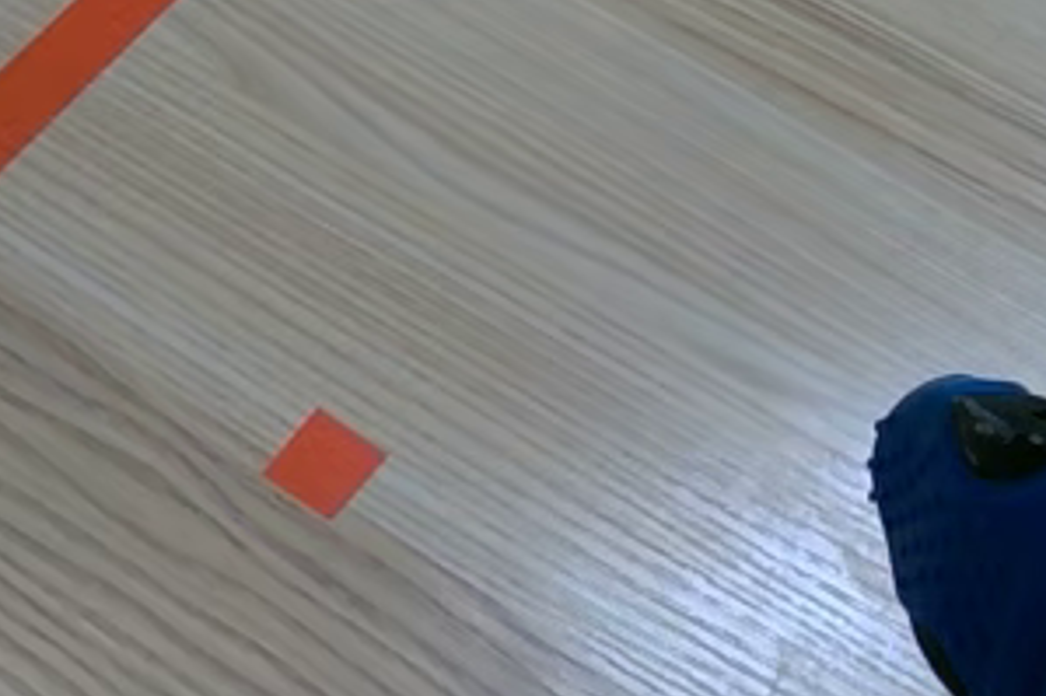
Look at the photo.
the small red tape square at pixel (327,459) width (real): 2.0 cm
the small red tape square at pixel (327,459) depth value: 30.5 cm
